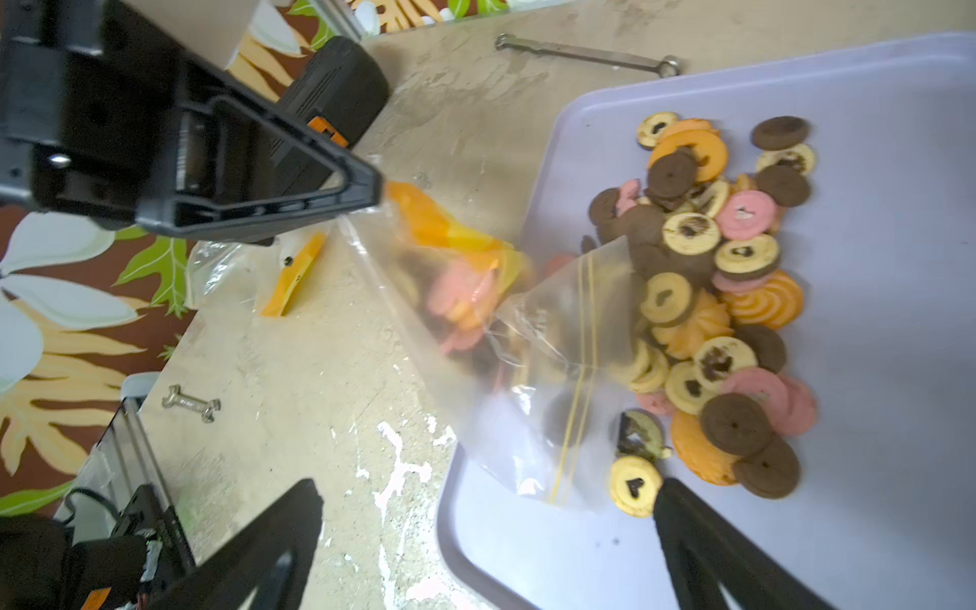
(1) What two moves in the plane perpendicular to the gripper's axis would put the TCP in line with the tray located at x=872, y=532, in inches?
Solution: 6.8 inches right, 2.6 inches down
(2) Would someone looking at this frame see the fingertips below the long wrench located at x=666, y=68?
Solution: yes
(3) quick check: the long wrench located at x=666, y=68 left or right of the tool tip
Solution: right
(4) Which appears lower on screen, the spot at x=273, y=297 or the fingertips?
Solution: the fingertips
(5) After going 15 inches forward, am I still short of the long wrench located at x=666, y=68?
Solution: no
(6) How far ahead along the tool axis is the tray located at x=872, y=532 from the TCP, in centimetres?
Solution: 3.4 centimetres
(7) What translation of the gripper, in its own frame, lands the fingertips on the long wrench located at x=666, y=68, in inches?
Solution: 5.9 inches right, 4.9 inches up, 11.1 inches forward
